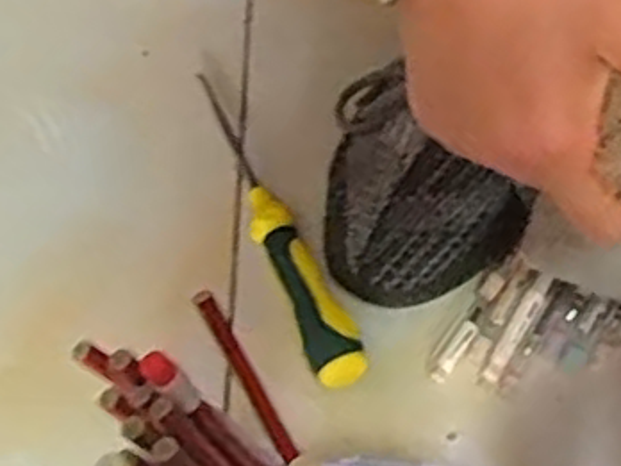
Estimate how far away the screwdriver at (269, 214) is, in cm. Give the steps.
Edge pixels: (202, 73), (345, 386)
Actual size across the view ≈ 17.7 cm
Apparent size = √((345 - 202)² + (386 - 73)²) = 344 px
Focal length ≈ 1020 px
Distance from the camera = focal length · actual size / apparent size = 1020 · 17.7 / 344 = 52.5 cm
